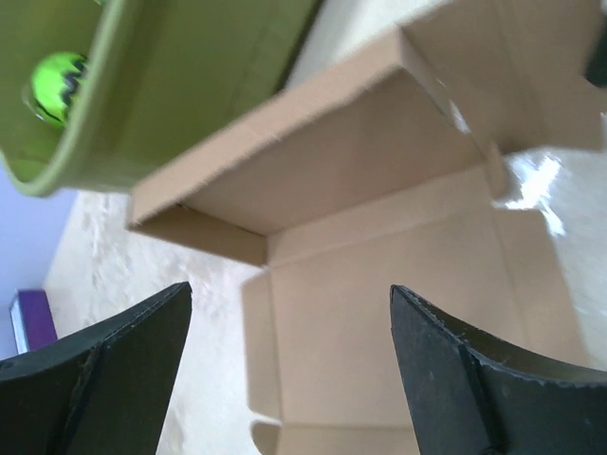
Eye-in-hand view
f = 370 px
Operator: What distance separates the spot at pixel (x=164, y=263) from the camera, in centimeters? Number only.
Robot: 43.6
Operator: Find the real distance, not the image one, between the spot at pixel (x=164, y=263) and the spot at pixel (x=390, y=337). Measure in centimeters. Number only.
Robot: 28.8
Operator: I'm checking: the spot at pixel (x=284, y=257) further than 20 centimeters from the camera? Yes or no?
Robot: Yes.
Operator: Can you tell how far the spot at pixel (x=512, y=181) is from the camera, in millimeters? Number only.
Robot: 229
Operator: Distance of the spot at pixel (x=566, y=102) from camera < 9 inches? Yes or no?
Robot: Yes.
